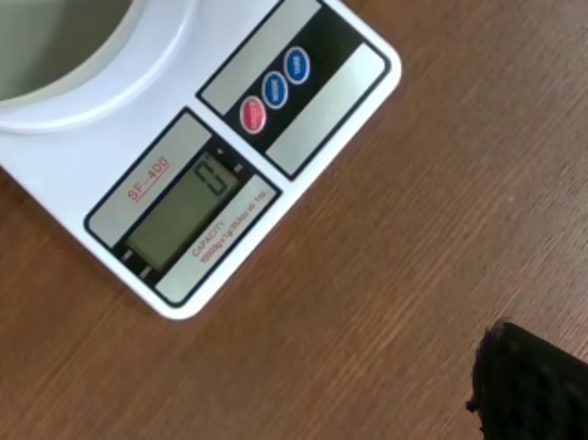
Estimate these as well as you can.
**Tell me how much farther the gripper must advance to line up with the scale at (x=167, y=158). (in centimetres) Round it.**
15 cm.

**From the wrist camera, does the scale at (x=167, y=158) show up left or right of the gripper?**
Left.

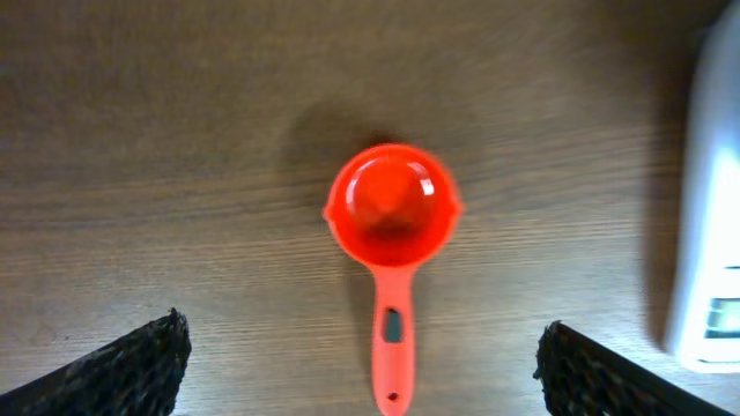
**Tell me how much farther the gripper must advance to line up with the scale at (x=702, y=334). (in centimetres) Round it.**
8 cm.

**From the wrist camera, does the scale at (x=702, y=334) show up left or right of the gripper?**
Right.

